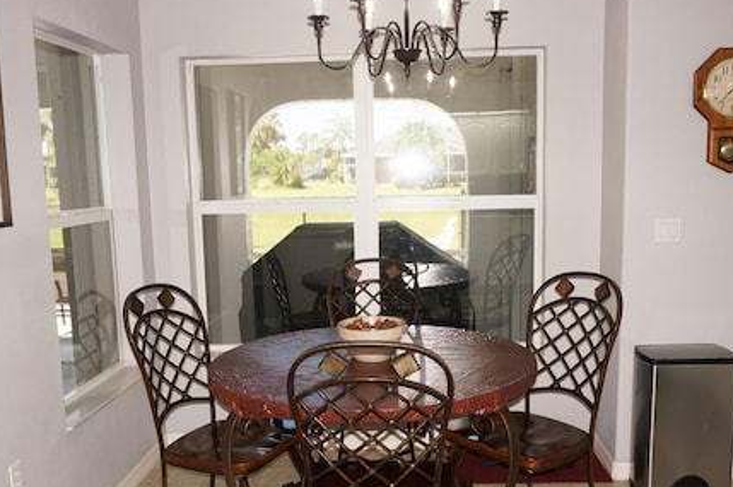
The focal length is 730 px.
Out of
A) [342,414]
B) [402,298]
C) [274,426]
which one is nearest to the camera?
[342,414]

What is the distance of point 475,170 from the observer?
381 cm

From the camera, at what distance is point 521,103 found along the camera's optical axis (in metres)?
3.78

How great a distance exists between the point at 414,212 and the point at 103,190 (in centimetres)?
156

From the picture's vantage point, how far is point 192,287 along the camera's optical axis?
12.8 feet

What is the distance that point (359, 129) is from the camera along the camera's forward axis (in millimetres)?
3816

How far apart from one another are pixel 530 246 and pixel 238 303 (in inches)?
63.9

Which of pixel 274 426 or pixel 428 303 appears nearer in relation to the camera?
pixel 274 426

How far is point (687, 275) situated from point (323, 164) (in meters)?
1.86

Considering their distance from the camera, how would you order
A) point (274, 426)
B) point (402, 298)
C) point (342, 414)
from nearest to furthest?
point (342, 414), point (274, 426), point (402, 298)

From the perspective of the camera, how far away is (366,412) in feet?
6.51

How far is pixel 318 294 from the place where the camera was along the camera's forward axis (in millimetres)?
3891

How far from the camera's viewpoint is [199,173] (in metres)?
3.92

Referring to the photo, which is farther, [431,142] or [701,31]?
[431,142]

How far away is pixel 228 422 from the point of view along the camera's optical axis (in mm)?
2263

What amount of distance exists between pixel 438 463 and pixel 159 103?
8.38 ft

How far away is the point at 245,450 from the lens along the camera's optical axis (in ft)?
8.38

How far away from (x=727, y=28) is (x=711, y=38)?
0.07 meters

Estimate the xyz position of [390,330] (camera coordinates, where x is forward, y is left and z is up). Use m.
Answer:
(2.52, -0.08, -0.30)

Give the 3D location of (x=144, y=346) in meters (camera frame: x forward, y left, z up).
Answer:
(2.82, 0.86, -0.40)

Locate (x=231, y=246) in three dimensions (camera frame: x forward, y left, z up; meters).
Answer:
(3.97, 0.73, -0.02)

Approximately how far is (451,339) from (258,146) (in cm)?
161
